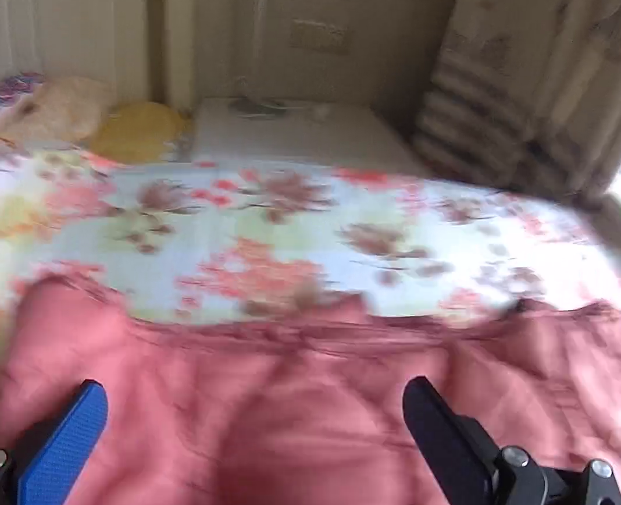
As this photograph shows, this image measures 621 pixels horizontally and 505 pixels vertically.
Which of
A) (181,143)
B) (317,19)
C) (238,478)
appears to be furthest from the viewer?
(317,19)

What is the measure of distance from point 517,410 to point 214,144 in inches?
28.34

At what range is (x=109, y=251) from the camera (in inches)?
9.81

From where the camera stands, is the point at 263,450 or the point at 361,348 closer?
the point at 263,450

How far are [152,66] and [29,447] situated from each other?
3.277 ft

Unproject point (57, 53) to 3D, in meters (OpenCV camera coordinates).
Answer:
(-0.650, -0.569, 0.683)

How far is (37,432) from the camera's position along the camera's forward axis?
62 millimetres

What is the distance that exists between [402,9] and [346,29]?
190 mm

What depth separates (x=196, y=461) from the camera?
12.4 centimetres

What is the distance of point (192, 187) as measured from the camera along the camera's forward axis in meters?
0.33

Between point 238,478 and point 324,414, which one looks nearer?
point 238,478

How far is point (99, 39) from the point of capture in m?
0.71

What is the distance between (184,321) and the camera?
21.9cm

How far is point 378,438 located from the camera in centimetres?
14.3

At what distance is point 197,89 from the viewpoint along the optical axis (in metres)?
0.91

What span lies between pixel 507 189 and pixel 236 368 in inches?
31.04

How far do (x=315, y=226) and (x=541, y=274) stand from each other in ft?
0.84

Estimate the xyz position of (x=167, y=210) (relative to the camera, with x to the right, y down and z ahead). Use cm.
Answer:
(-12.4, -3.9, 29.6)

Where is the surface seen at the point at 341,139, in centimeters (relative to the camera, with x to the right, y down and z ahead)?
(8.0, -27.1, 83.5)

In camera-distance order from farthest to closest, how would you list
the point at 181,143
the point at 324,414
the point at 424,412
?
the point at 181,143 → the point at 324,414 → the point at 424,412

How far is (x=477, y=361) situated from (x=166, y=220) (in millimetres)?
255

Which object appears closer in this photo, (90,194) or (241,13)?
(90,194)

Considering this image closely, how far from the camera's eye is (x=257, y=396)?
146 mm
